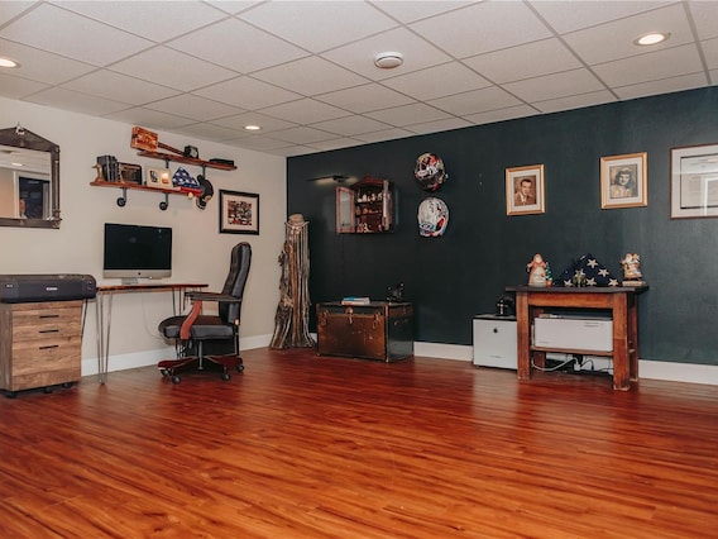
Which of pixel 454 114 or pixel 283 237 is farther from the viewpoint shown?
pixel 283 237

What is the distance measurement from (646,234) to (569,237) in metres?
0.70

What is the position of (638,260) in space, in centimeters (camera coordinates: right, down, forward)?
(258, -9, 486)

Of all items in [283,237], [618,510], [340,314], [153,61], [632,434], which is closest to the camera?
[618,510]

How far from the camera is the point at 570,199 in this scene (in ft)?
17.4

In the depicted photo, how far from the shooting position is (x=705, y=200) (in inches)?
180

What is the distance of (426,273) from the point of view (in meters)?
6.28

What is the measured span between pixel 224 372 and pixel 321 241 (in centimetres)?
278

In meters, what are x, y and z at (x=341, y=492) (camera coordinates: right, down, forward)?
(-0.08, 1.01, 2.42)

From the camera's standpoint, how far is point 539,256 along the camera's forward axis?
5.14m

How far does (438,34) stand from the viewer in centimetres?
353

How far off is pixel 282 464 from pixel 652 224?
3.97 meters

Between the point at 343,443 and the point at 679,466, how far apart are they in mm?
1766

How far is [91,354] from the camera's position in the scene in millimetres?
5458

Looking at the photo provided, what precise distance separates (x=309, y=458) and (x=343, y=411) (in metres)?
0.97

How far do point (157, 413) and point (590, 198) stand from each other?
429 centimetres

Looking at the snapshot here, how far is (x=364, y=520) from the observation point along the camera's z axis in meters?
2.14

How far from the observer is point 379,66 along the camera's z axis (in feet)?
13.1

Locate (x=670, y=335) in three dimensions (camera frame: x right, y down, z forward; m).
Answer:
(2.80, 0.60, 4.73)

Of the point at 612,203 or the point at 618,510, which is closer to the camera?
the point at 618,510

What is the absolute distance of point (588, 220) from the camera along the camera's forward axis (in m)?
5.18

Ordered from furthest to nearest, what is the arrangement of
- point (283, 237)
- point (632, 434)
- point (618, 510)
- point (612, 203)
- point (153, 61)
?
point (283, 237) → point (612, 203) → point (153, 61) → point (632, 434) → point (618, 510)
